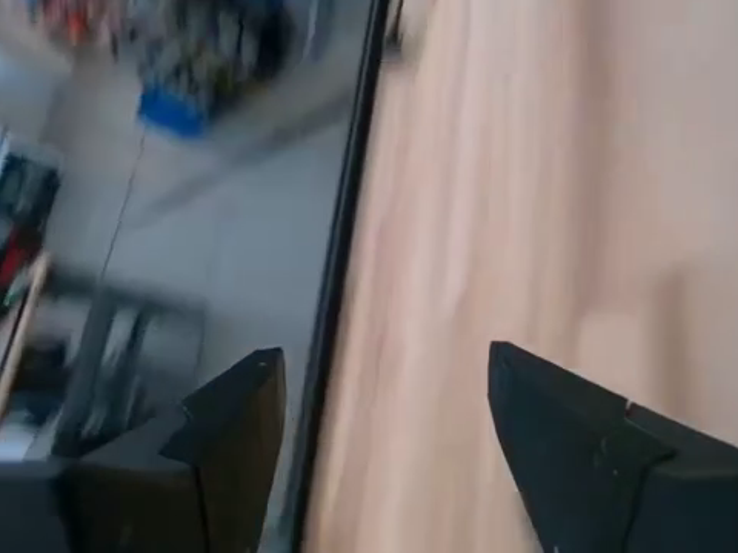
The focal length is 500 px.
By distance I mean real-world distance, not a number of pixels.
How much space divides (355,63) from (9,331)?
2.294m

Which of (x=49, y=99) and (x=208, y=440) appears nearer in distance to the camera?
(x=208, y=440)

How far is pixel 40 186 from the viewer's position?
12.458 ft

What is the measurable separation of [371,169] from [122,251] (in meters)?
4.231

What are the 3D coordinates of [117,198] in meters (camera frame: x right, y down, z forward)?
(-2.185, -0.674, 4.210)

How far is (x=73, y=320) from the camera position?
9.904 feet

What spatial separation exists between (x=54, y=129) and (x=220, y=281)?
2463 mm

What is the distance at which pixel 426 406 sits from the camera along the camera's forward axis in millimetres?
414

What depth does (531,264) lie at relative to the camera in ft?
1.273

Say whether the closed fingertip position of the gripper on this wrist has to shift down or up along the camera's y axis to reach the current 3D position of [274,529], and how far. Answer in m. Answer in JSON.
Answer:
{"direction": "down", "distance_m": 0.231}

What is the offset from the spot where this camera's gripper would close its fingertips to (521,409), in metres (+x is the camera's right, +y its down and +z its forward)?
(0.023, 0.004, -0.019)

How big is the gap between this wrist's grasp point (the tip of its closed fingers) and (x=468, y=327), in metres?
0.311

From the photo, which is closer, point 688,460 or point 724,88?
point 688,460

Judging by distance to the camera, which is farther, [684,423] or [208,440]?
[684,423]

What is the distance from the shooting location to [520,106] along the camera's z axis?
44.7 centimetres

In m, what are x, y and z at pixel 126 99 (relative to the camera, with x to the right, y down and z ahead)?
(-2.140, -1.568, 4.284)

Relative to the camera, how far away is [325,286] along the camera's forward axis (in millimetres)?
543

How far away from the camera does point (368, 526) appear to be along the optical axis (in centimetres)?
41.7

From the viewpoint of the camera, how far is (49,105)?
394.4 centimetres

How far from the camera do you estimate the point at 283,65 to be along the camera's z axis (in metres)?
3.084

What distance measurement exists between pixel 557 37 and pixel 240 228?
2.507m

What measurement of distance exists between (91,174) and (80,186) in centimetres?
14.1

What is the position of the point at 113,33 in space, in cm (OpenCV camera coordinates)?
(-154.7, -147.2, 292.1)

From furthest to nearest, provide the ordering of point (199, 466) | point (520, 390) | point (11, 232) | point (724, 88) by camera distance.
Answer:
point (11, 232) → point (724, 88) → point (520, 390) → point (199, 466)

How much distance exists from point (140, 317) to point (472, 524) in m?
2.882

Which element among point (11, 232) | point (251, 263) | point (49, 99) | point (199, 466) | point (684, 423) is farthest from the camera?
point (49, 99)

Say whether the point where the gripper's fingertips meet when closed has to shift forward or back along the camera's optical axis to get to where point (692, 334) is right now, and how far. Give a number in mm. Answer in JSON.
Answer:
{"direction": "forward", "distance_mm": 188}
